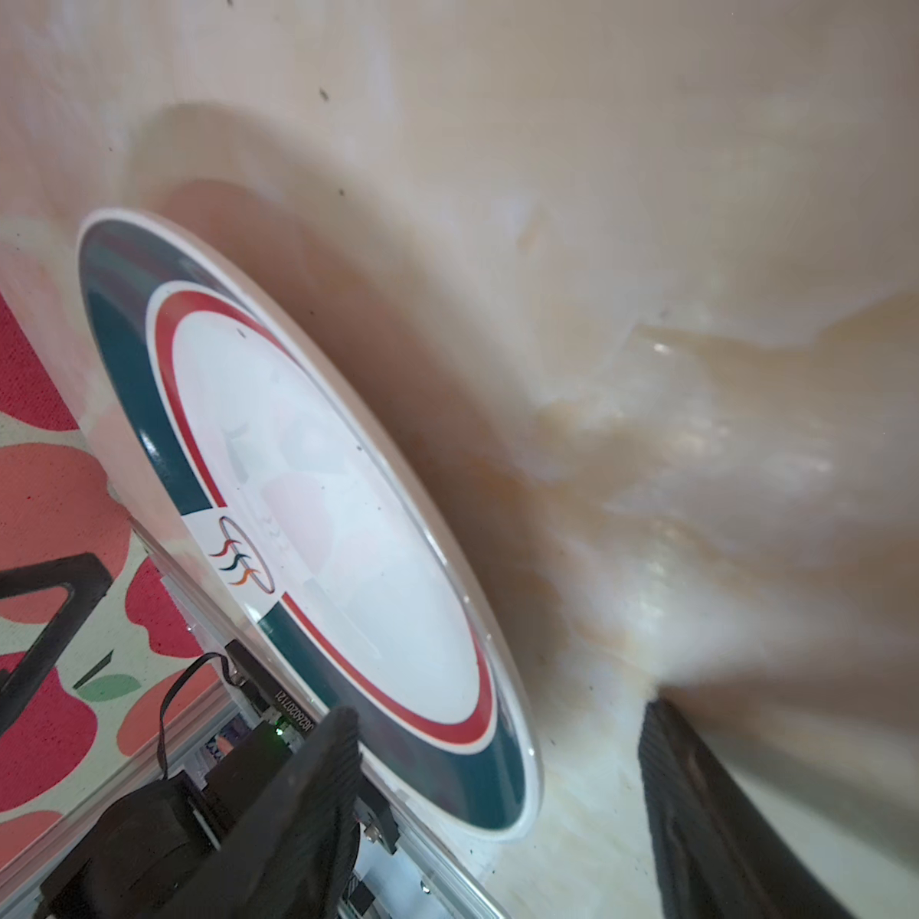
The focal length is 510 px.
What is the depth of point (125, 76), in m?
0.11
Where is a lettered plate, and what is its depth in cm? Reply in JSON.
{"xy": [319, 531], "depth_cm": 14.9}
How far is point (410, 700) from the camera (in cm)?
15.3
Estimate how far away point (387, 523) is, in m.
0.12
